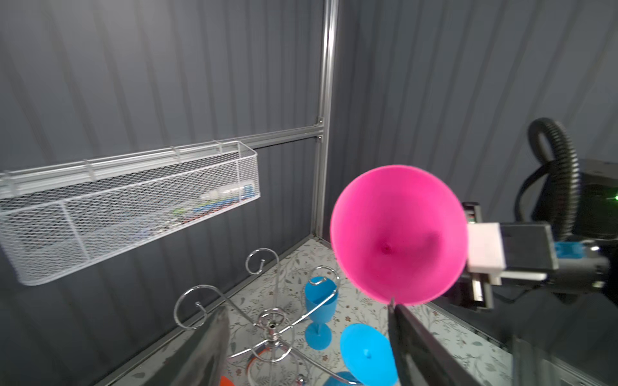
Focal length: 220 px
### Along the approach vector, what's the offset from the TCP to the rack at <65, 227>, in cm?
19.1

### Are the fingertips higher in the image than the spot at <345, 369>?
yes

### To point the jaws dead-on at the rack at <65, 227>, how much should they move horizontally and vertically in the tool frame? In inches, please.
left 13.2, down 3.4

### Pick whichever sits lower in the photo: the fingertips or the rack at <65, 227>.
the fingertips

